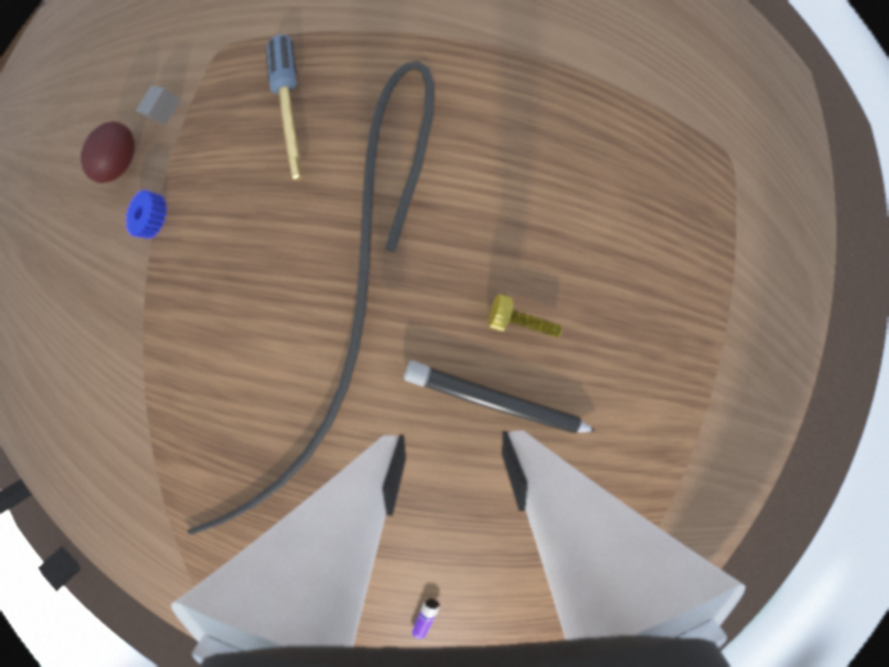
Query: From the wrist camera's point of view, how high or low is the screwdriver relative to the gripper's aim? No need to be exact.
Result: Up: 16 cm.
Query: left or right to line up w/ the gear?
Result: Left.
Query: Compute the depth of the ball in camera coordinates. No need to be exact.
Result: 10 cm.
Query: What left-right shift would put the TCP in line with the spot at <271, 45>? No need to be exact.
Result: Left: 9 cm.
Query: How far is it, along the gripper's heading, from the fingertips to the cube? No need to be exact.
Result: 1 cm.
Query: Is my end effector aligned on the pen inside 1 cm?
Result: Nope.
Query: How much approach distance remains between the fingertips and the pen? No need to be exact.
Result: 2 cm.
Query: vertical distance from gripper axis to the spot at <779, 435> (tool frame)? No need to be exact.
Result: Down: 6 cm.
